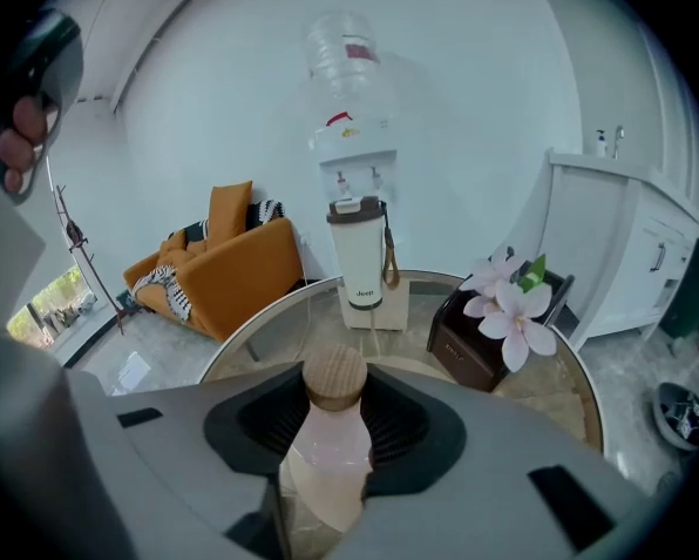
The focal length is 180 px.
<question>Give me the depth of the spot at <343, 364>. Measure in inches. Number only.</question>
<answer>3.7</answer>
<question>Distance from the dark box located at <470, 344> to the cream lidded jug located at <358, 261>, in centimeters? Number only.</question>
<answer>18.3</answer>
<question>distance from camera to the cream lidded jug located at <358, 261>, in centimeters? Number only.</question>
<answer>26.7</answer>
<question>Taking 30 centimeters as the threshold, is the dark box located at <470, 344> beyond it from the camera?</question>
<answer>no</answer>
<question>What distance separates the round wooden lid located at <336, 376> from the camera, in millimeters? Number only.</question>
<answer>90</answer>
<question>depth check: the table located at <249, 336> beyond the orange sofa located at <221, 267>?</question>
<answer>no</answer>
